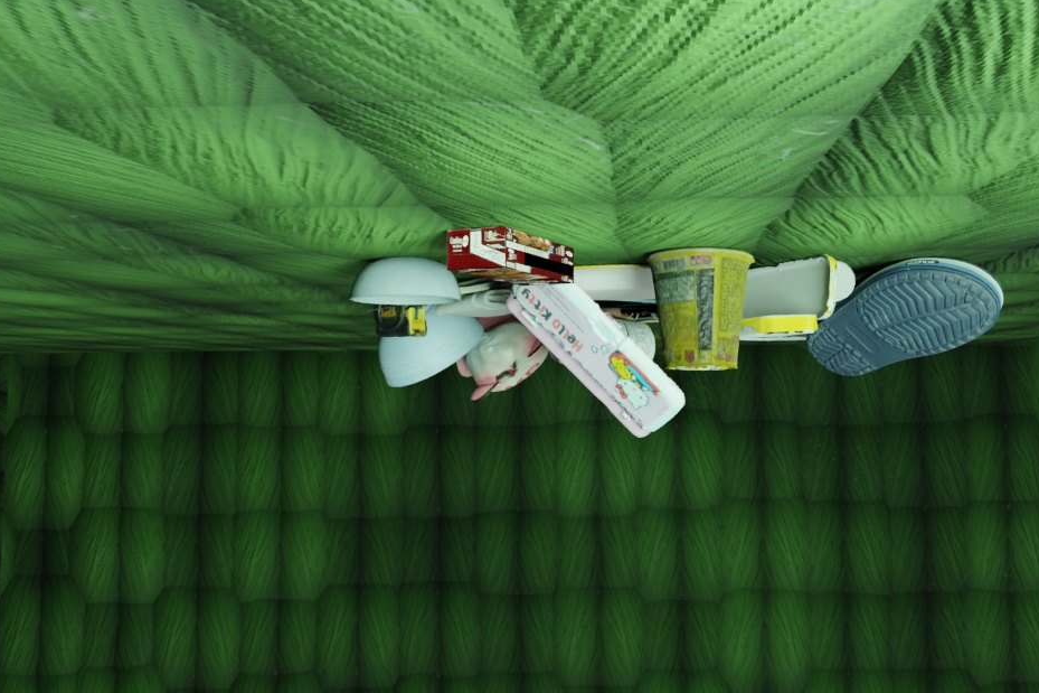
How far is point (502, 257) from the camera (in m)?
0.850
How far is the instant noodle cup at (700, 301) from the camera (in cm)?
96.2
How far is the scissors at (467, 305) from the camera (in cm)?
112.0
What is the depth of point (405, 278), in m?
0.975
